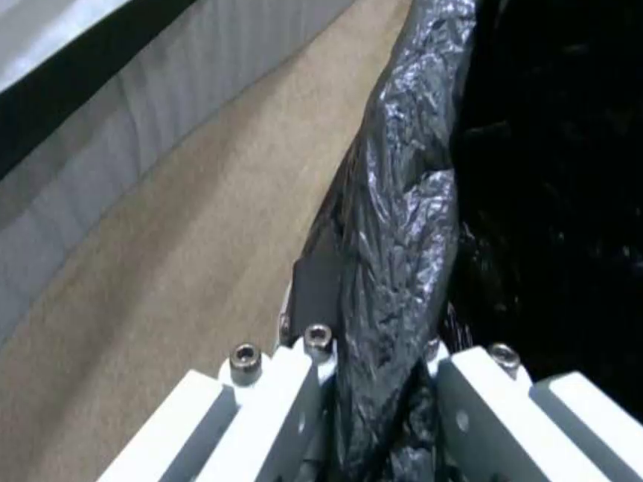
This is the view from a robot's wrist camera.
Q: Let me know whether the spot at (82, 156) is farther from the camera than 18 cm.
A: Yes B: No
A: A
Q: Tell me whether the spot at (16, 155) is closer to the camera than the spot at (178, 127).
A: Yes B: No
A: A
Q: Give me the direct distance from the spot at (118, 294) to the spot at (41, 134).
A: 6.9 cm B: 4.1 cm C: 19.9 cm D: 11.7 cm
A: C
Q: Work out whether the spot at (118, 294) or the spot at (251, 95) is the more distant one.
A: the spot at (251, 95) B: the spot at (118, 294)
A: A
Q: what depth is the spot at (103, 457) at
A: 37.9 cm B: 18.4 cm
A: A
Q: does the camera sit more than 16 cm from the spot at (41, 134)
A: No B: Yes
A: B
